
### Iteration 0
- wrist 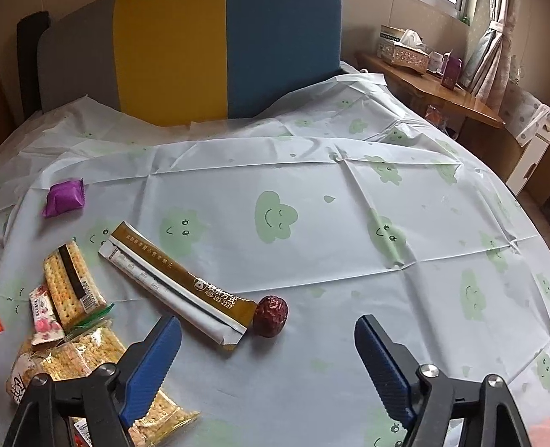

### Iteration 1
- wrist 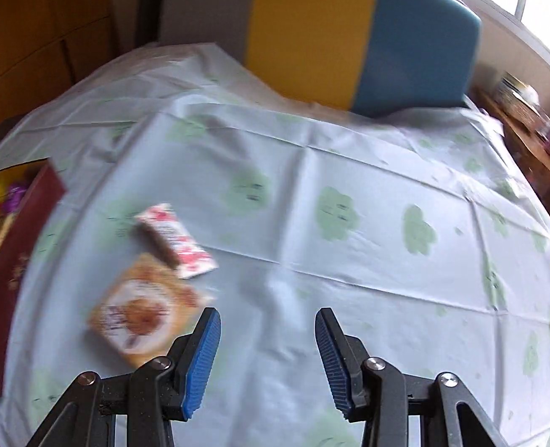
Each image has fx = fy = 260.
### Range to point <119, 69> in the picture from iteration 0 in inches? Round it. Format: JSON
{"result_in": 25}

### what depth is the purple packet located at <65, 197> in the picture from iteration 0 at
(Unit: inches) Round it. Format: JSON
{"result_in": 9}

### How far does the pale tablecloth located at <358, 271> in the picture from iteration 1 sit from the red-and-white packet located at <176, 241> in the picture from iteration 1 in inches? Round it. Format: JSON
{"result_in": 6}

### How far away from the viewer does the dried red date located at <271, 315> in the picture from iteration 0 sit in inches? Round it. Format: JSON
{"result_in": 7}

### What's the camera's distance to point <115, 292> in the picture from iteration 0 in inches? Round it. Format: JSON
{"result_in": 8}

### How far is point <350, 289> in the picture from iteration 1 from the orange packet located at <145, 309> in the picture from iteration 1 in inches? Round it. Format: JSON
{"result_in": 7}

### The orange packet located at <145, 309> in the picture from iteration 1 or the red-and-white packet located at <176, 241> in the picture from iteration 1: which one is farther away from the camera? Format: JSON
{"result": "red-and-white packet"}

